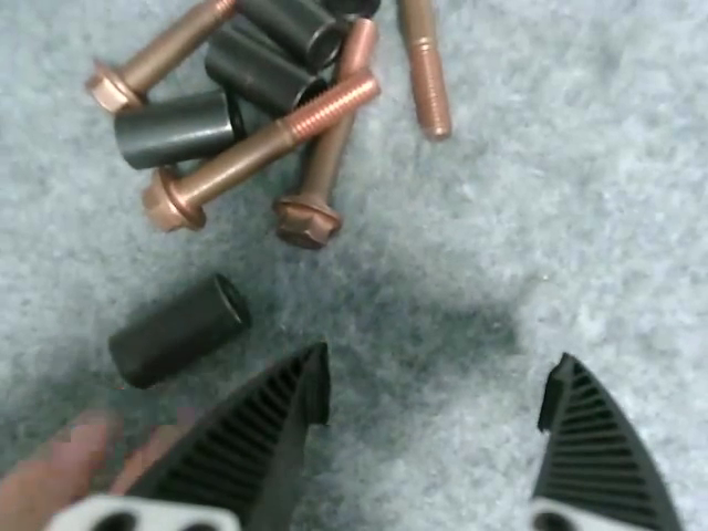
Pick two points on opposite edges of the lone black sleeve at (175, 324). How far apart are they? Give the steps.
Physical span ≈ 1.8 cm
Endpoints: (163, 304), (197, 360)
Apparent span = sqrt((197 - 163)^2 + (360 - 304)^2) = 66 px
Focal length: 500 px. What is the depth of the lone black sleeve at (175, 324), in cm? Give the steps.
Depth = focal length * physical span / apparent span = 500 * 1.8 / 66 = 13.6 cm
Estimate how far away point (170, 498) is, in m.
0.076
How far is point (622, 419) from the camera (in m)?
0.095
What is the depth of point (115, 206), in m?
0.152
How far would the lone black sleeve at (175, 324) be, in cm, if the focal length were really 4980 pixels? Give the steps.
Depth = focal length * physical span / apparent span = 4980 * 1.8 / 66 = 135.8 cm
